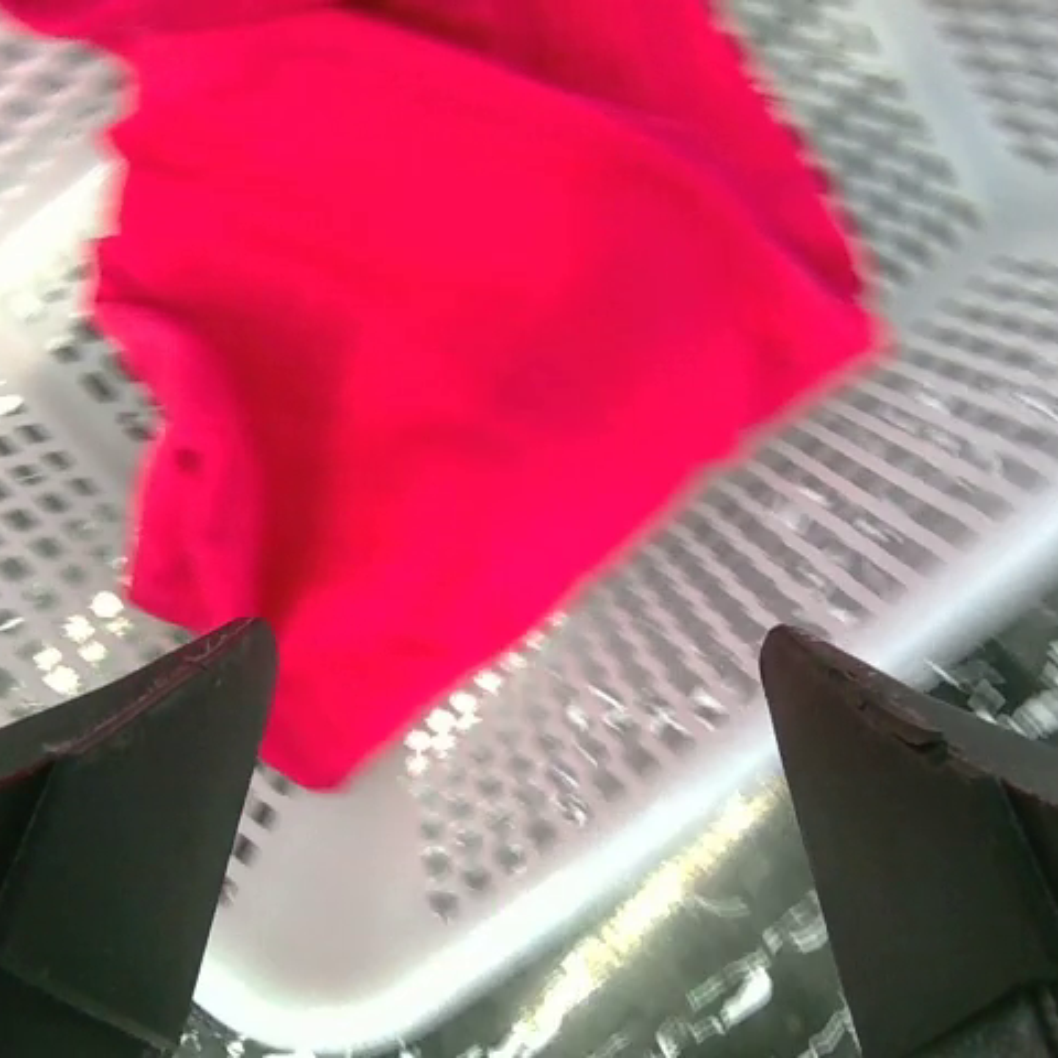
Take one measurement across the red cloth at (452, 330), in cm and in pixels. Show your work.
True size ≈ 19.4 cm
Edge pixels: (156, 395), (845, 245)
Size in the image = sqrt((845 - 156)^2 + (395 - 245)^2) = 705 px
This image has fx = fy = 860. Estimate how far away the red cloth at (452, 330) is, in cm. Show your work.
Distance = focal length * true size / size in the image = 860 * 19.4 / 705 = 23.7 cm
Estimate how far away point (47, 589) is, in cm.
22.0
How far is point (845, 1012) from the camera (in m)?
0.34
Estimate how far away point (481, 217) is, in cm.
23.9
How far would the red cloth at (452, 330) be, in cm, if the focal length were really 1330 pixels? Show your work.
Distance = focal length * true size / size in the image = 1330 * 19.4 / 705 = 36.6 cm
